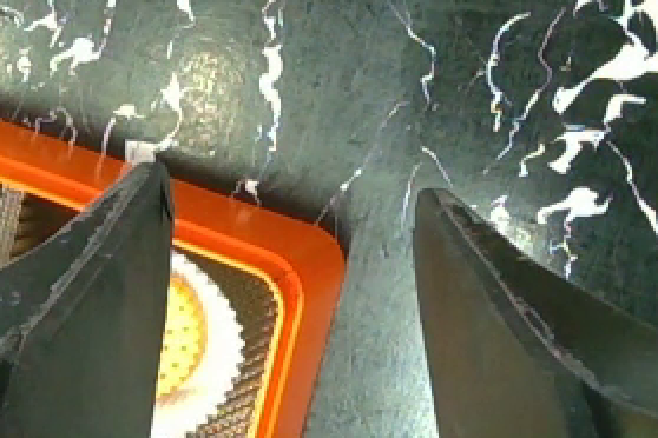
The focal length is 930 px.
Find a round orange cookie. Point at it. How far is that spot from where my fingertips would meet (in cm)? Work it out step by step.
Where the fingertips would meet: pixel (281, 205), depth ≈ 14.9 cm
Round orange cookie: pixel (180, 359), depth ≈ 30.8 cm
Ahead = object depth - fingertip depth = 30.8 - 14.9 = 15.9 cm
Right of the fingertips ≈ -3.6 cm
Down from the fingertips ≈ 7.2 cm
Total distance = sqrt(ahead^2 + right^2 + down^2) = sqrt(15.9^2 + (-3.6)^2 + 7.2^2) = 17.8 cm
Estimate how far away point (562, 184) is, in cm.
30.2
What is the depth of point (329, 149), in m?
0.326
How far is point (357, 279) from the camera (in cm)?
32.3
